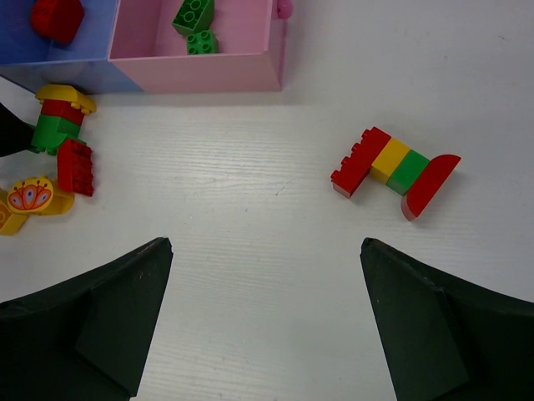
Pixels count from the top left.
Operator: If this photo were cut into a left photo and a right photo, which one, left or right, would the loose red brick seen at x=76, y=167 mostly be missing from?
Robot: Right
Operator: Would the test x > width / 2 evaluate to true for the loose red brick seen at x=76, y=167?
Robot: No
